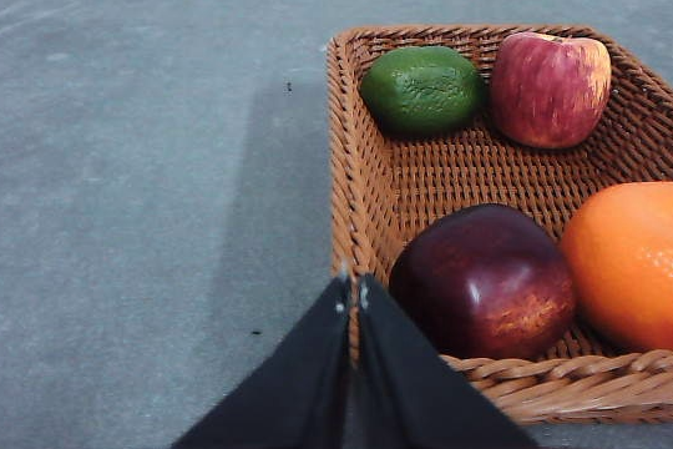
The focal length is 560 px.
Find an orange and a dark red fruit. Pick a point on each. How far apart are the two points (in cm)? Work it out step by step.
Orange: at (657, 265), depth ~ 20.6 cm
Dark red fruit: at (482, 281), depth ~ 19.8 cm
Offset across the image ~ 6.5 cm
Depth offset = 20.6 - 19.8 = 0.8 cm
Straight-line distance = sqrt(offset across the image**2 + depth offset**2) = sqrt(6.5**2 + 0.8**2) = 6.5 cm
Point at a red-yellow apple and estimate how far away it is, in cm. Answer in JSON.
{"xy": [551, 87], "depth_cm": 33.0}
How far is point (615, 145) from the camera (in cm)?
34.8
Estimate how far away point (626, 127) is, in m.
0.343
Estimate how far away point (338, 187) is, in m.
0.246
